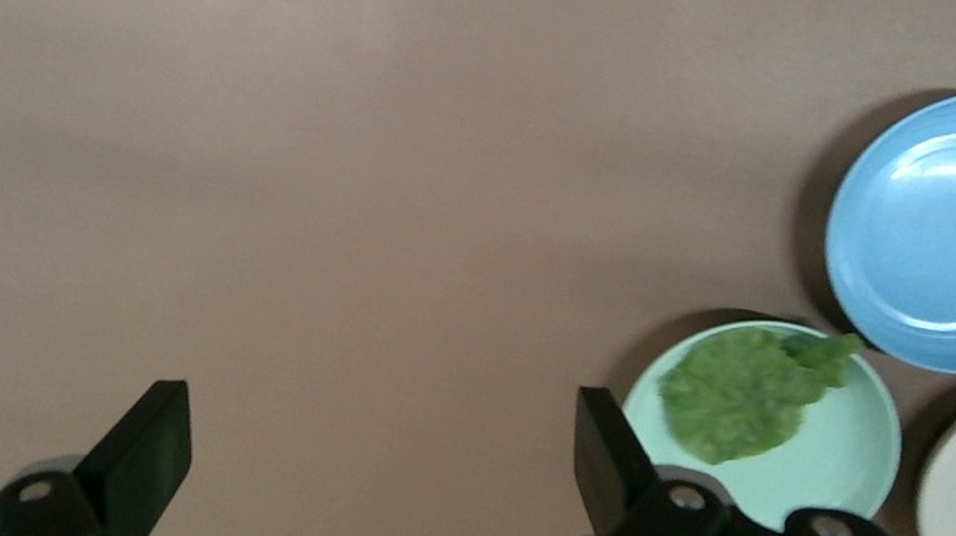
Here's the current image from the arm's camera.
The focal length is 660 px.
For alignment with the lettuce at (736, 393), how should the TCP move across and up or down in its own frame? right 24.2 cm, down 13.1 cm
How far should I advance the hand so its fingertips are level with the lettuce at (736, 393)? around 31.1 cm
